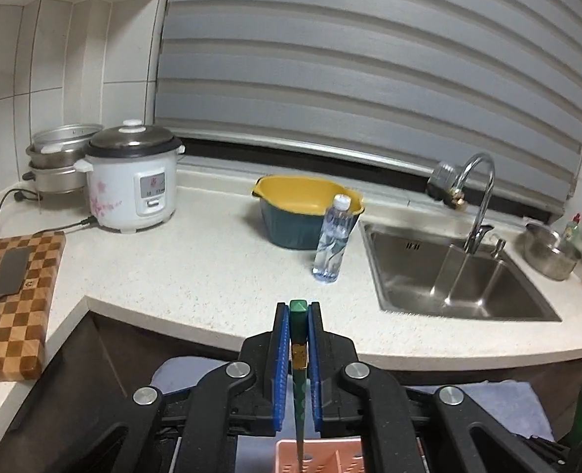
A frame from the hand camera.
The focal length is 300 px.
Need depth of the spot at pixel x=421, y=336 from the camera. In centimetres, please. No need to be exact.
50 centimetres
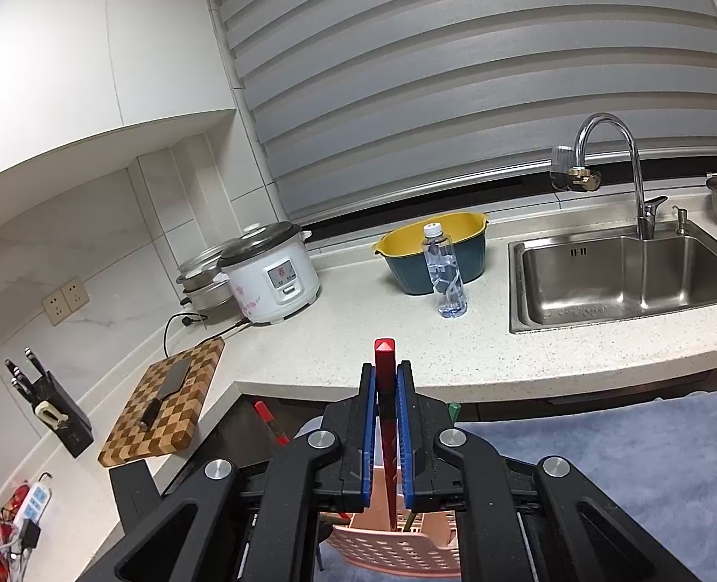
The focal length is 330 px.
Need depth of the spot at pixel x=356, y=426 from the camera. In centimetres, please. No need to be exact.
9 centimetres
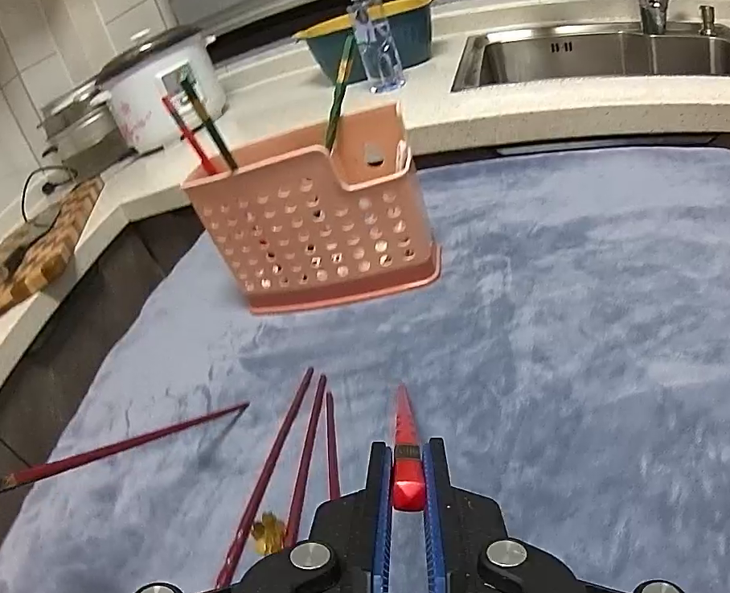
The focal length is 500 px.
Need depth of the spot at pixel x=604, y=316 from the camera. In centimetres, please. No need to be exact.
31 centimetres
